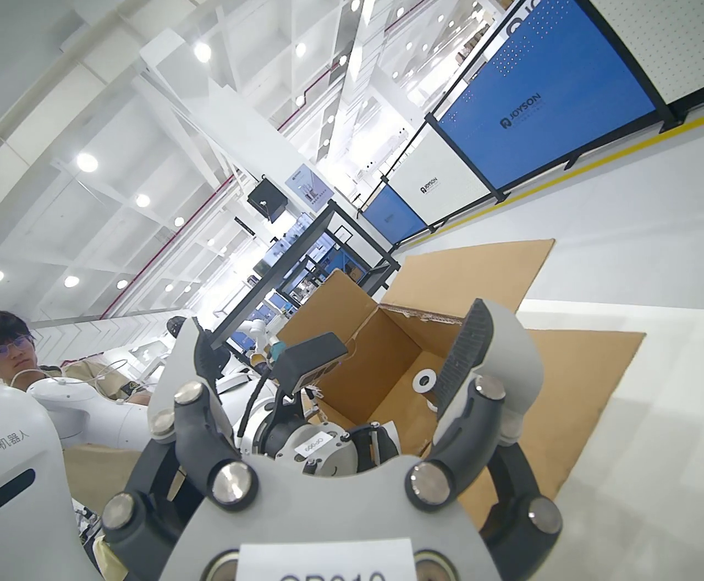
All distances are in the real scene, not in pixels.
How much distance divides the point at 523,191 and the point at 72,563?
320.1 cm

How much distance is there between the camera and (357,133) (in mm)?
5437

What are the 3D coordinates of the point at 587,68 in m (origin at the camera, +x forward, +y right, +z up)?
(1.416, 1.546, 1.397)

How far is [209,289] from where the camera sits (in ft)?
18.555

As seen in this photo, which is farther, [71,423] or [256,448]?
[71,423]

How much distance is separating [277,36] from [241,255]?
398.6cm

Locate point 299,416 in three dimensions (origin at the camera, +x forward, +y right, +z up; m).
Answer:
(0.299, -0.045, -0.139)

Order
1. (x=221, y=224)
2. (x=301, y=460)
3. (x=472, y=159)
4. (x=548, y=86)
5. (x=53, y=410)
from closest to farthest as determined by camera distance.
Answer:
1. (x=301, y=460)
2. (x=53, y=410)
3. (x=548, y=86)
4. (x=472, y=159)
5. (x=221, y=224)

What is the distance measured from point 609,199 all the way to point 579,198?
0.837ft

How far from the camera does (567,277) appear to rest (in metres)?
1.263

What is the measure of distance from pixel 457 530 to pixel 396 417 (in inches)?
21.63

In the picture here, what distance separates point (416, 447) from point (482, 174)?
300.1 centimetres

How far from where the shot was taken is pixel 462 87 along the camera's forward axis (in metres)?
2.147

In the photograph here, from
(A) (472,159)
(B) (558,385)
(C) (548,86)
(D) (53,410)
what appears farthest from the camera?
(A) (472,159)

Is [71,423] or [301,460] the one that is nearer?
[301,460]

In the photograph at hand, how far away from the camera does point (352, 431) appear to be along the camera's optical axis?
0.916 feet

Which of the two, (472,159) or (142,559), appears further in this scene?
(472,159)

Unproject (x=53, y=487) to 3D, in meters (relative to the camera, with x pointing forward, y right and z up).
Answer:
(0.352, -0.414, -0.281)

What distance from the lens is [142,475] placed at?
0.069m

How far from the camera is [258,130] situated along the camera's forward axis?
3583mm

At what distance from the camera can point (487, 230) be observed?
2447 millimetres

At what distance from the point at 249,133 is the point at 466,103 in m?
2.781

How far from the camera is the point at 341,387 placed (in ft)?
1.949
